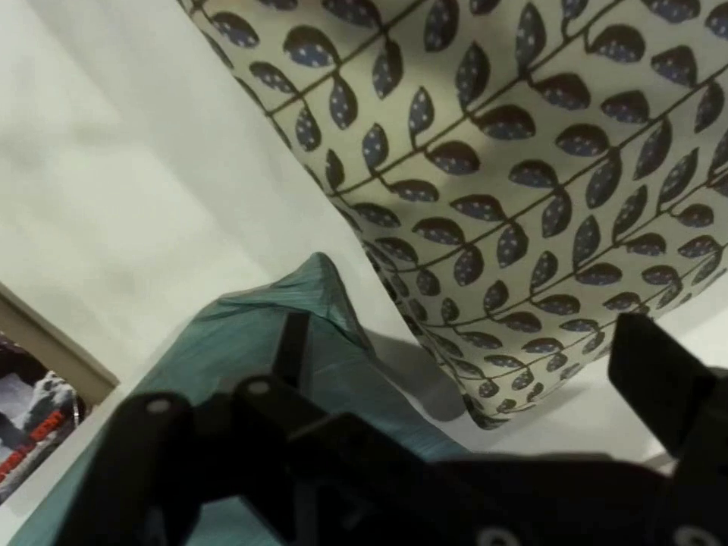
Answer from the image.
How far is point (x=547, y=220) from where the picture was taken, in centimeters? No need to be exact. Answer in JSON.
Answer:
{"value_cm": 22}
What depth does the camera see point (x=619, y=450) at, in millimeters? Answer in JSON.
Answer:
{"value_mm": 404}
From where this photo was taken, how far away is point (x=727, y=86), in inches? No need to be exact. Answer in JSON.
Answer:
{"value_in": 8}
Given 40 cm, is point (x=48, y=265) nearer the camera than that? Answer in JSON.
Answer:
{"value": true}
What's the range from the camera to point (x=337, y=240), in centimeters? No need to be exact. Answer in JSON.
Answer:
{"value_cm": 35}
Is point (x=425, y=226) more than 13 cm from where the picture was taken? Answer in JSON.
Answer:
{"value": true}
